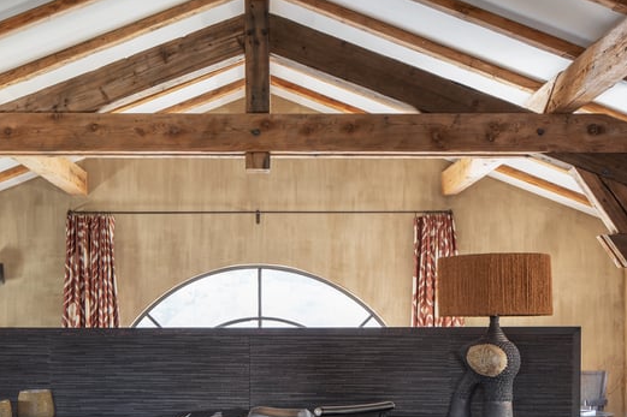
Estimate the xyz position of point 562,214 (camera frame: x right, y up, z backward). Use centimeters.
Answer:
(250, -7, -885)

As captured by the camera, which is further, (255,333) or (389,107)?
(389,107)

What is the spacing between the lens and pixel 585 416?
6.66 meters

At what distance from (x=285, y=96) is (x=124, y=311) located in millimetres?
2718

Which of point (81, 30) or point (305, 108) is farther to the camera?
point (305, 108)

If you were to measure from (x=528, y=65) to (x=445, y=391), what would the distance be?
265 cm

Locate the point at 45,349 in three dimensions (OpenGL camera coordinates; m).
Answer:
(-1.30, -0.68, -4.05)

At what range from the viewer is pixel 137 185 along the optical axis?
867 cm

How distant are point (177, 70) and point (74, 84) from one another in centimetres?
78

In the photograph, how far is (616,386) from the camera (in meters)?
8.65

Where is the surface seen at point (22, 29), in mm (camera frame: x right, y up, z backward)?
(-1777, 1089, -5231)

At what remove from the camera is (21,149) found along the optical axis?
212 inches

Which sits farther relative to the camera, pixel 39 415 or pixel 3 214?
pixel 3 214

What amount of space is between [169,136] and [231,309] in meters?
7.72

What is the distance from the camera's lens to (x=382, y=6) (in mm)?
5798

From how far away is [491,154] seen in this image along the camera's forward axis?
560cm

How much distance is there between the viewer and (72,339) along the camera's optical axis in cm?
405

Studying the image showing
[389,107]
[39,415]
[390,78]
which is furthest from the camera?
[389,107]

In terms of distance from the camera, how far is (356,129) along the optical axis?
549cm

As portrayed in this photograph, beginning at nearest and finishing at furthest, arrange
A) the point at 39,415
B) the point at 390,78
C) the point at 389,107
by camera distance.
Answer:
the point at 39,415
the point at 390,78
the point at 389,107

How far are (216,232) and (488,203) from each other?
9.08 feet

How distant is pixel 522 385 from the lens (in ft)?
13.7

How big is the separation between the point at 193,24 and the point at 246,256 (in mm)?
2704
